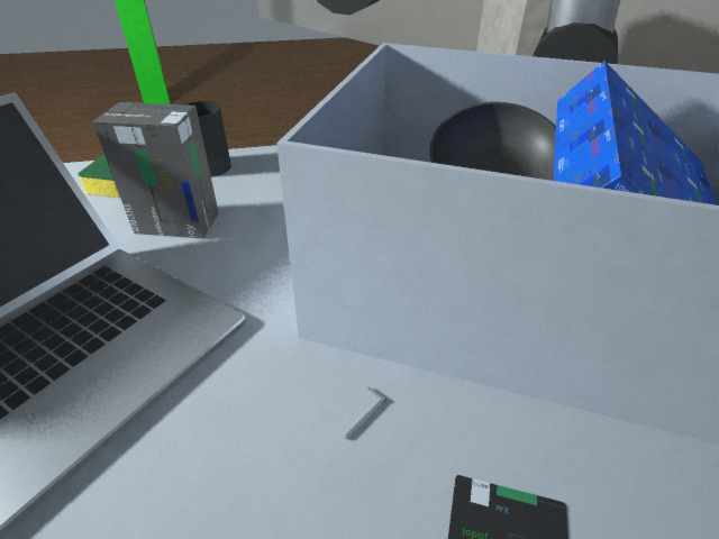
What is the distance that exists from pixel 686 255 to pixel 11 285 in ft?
2.06

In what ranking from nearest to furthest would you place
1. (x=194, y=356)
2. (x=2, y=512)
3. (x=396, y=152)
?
(x=2, y=512)
(x=194, y=356)
(x=396, y=152)

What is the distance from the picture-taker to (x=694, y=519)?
0.36m

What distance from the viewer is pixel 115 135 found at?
21.69 inches

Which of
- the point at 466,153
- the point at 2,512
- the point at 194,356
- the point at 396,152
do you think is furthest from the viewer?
the point at 396,152

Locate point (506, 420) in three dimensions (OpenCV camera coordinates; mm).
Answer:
(132, 136, 426)

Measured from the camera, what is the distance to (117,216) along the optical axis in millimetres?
678

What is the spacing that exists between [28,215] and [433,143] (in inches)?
17.85

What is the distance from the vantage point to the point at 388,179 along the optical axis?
349mm

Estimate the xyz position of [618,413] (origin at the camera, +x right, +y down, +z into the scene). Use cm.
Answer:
(23.2, 12.9, 42.3)

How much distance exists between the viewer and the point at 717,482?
38.3cm

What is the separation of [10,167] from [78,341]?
0.701 ft

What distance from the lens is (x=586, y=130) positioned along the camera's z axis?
41.1 cm

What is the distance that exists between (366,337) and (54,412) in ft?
0.94

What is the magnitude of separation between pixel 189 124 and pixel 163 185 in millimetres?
83

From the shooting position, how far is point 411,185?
1.136ft

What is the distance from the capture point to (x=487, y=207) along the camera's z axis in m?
0.34

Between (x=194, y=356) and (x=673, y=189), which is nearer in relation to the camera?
(x=673, y=189)

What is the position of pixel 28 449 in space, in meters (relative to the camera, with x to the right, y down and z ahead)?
(-0.273, 0.149, 0.389)

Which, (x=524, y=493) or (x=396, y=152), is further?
(x=396, y=152)

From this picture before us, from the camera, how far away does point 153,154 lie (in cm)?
56.1

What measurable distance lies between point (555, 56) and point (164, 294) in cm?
57.0
